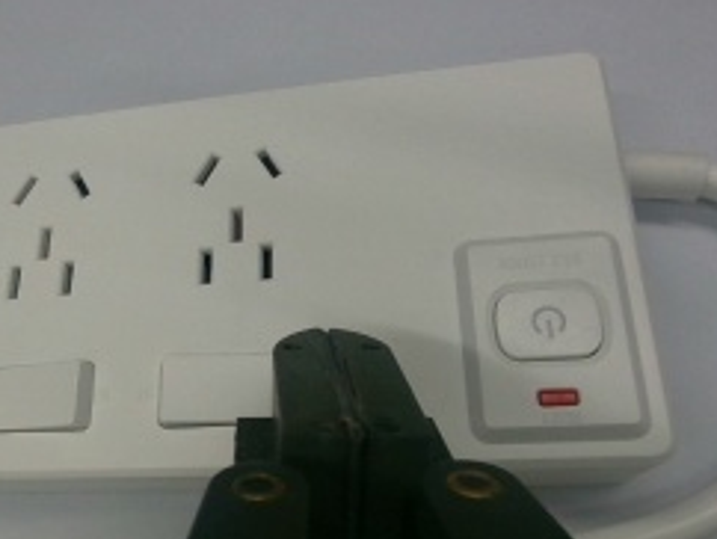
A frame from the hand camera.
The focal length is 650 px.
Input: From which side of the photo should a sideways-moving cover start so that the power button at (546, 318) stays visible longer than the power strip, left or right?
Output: left
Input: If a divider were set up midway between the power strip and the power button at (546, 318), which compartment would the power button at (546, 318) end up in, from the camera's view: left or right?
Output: right
